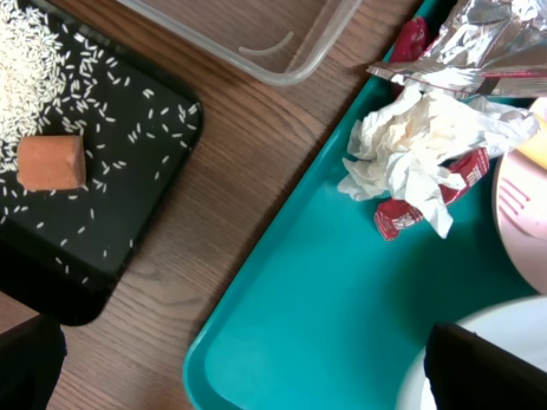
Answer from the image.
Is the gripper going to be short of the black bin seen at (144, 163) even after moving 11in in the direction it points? no
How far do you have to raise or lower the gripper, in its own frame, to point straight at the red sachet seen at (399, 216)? down: 2.1in
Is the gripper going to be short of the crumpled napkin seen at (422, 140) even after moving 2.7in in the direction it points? yes
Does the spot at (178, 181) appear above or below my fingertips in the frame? above
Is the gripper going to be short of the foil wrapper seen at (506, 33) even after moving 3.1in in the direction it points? yes
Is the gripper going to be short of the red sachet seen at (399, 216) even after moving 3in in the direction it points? yes
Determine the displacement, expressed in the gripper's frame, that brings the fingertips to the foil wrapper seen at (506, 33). right: 6.0in, up: 2.4in and forward: 6.8in
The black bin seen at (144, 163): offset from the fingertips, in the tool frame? left: 2.9in, down: 1.1in and forward: 7.6in
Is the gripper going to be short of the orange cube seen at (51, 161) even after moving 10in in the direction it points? no
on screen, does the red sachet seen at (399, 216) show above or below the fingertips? above
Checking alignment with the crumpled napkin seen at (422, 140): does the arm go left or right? right
